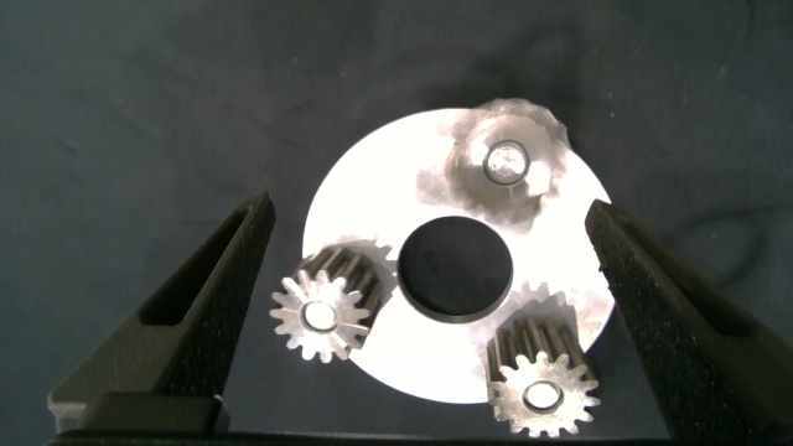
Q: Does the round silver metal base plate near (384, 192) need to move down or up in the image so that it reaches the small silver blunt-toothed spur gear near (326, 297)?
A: down
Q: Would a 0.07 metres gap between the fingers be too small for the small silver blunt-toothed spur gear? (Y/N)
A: N
